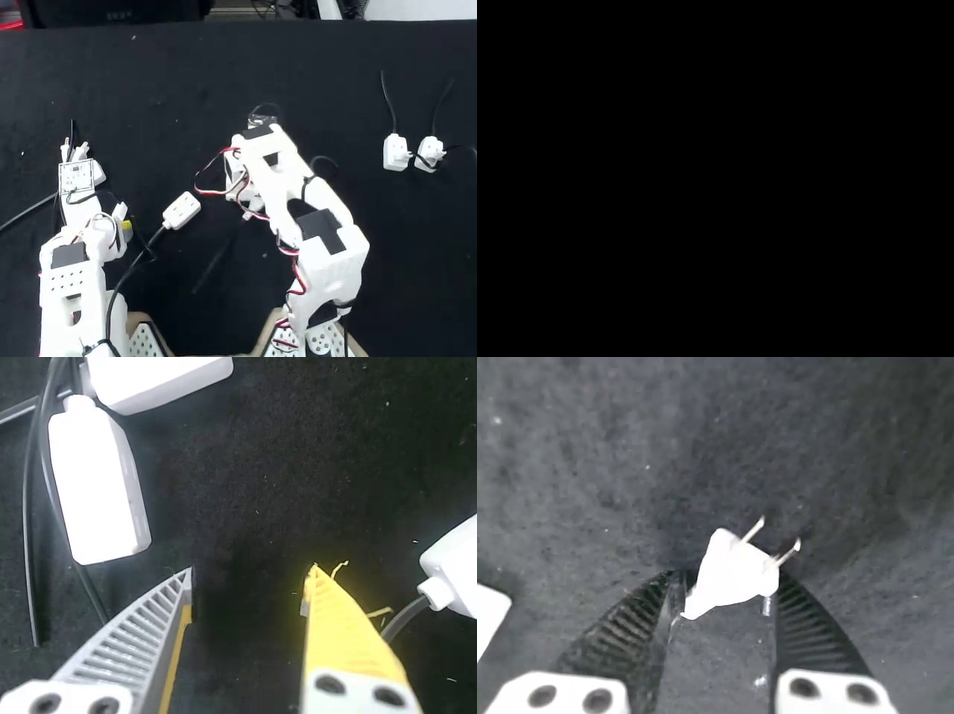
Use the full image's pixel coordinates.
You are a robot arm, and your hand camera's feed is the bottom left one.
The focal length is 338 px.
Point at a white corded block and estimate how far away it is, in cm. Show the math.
Pixel: (96, 499)
Edge pixels: (74, 394), (115, 558)
Size in pixels = sqrt((115 - 74)**2 + (558 - 394)**2) = 169 px
Physical size ~ 5.9 cm
Depth = focal length * physical size / size in pixels = 338 * 5.9 / 169 = 11.8 cm
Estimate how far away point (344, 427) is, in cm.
13.8
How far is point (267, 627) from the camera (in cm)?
13.9
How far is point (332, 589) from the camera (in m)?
0.11
